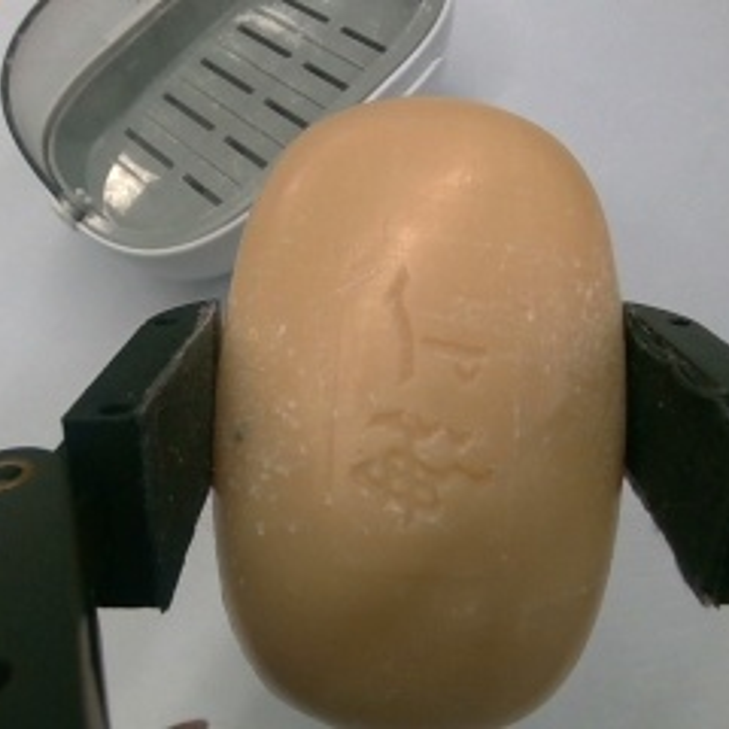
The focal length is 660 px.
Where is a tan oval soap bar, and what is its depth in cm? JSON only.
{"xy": [420, 387], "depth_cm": 8.2}
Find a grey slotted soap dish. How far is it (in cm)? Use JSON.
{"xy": [165, 89], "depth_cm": 20.2}
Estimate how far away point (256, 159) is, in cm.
18.6
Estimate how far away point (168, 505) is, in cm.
8.0
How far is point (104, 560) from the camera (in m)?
0.08
